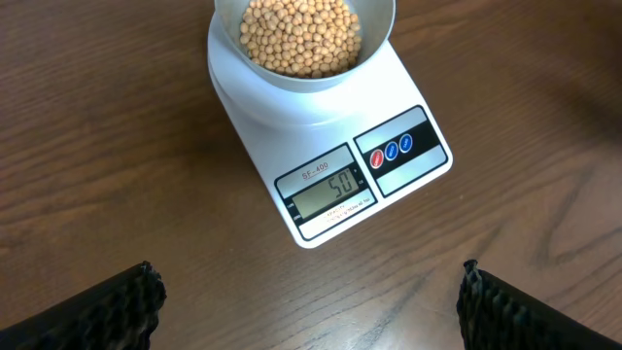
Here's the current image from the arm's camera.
fingers closest to the bowl @ 379,24 or the display @ 335,189: The display
distance, fingertips to the scale @ 346,146: 17.3cm
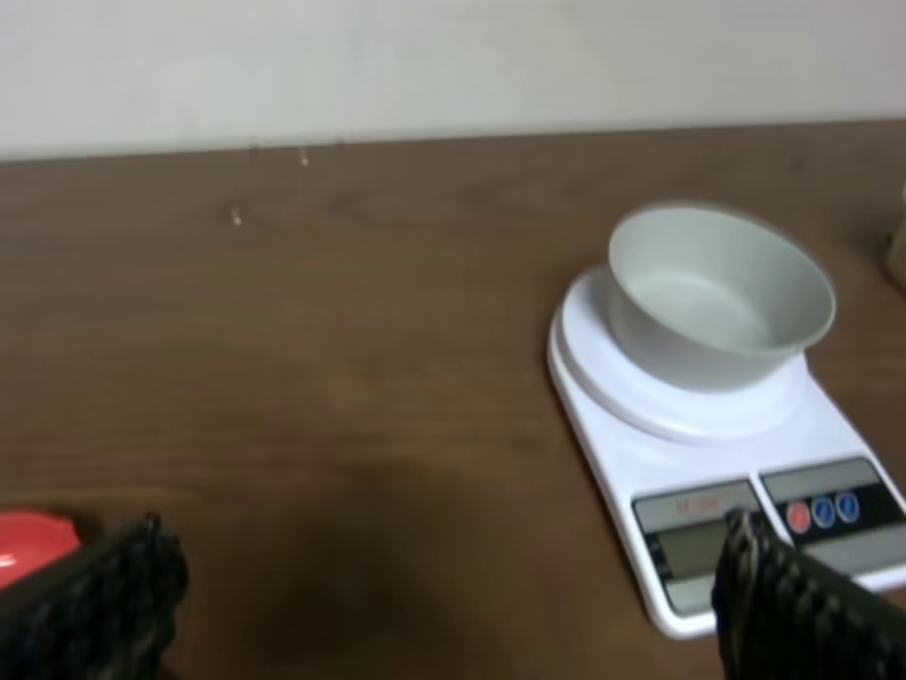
distance, fingertips to the scale @ 757,446: 27.9cm
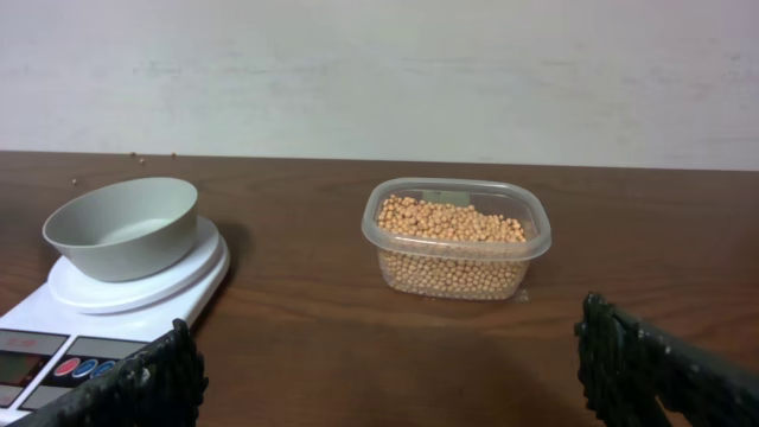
distance, fingertips to the scale @ 85,320: 31.7cm
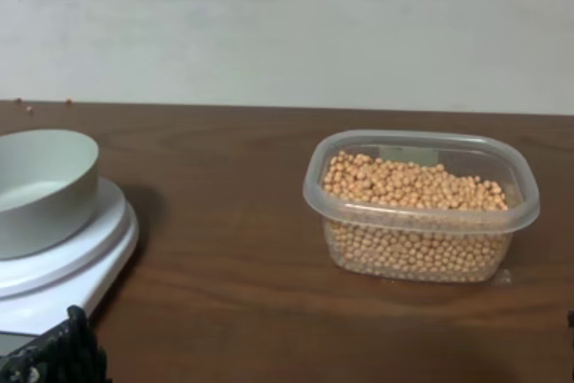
distance, fingertips to the bowl @ 2,195: 38.2cm
